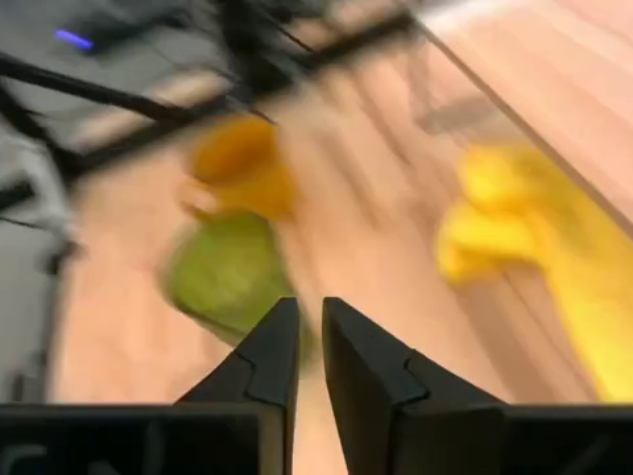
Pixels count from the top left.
the yellow mug at [241, 182] side relative to gripper (left/right): left
fingertips to the yellow mug at [241, 182] along approach axis: 36 cm
